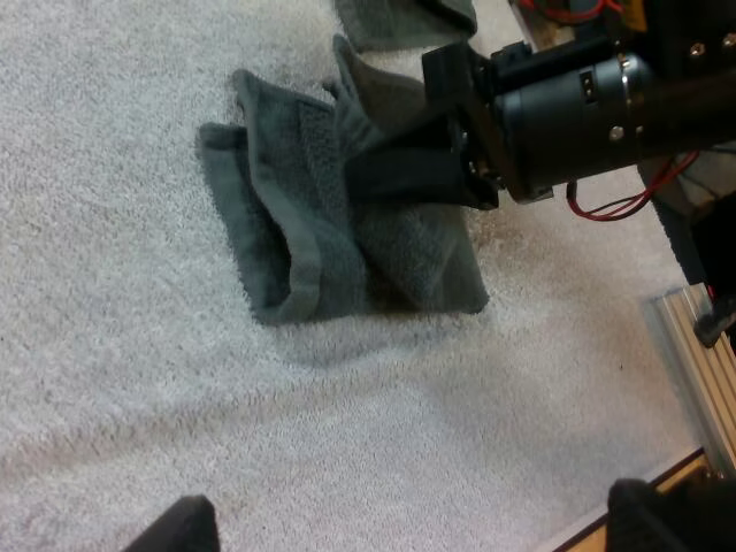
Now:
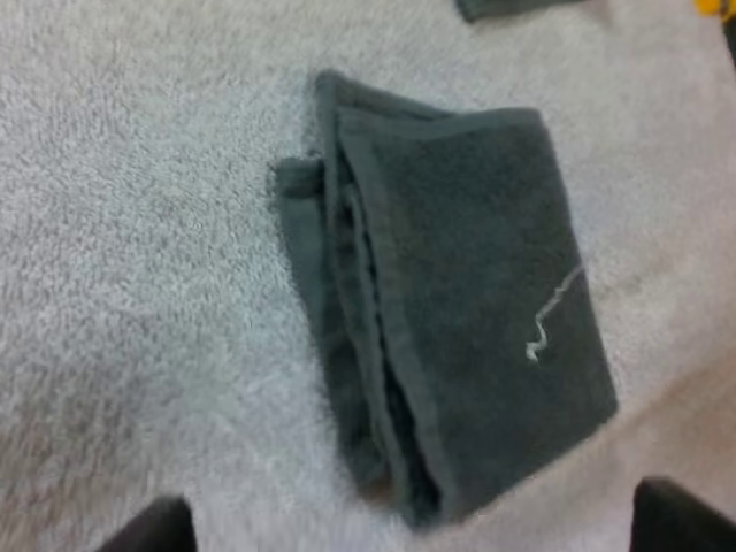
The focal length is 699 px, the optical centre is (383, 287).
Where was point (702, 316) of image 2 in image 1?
[583, 278]
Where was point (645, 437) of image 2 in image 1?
[528, 360]
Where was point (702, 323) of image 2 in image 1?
[584, 284]
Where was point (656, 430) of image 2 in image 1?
[539, 357]
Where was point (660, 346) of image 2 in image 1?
[540, 293]
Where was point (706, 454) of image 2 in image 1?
[595, 389]
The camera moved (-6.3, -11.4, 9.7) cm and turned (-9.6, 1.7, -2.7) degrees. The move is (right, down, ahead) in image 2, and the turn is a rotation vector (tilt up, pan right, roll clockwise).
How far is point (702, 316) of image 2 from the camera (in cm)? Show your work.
Same point in image 1: (583, 278)
Lens distortion: small
Corrected for the turn = (583, 278) rotated by (9.6, -1.7, 2.7) degrees = (567, 169)
Shift in y = 169 - 316 = -147 px
Pixels from centre = 169 - 287 = -118 px
Depth = (focal length × move down - pixels from centre × move ahead) / shift = (699 × (-11.4) - (-118) × 9.7) / (-147) = (-7968.6 - (-1144.6)) / (-147) = -6824 / (-147) = 46.4 cm
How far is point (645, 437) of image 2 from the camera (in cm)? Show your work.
Same point in image 1: (528, 360)
Lens distortion: small
Corrected for the turn = (528, 360) rotated by (9.6, -1.7, 2.7) degrees = (505, 249)
Shift in y = 249 - 437 = -188 px
Pixels from centre = 249 - 287 = -38 px
Depth = (focal length × move down - pixels from centre × move ahead) / shift = (699 × (-11.4) - (-38) × 9.7) / (-188) = (-7968.6 - (-368.6)) / (-188) = -7600 / (-188) = 40.4 cm
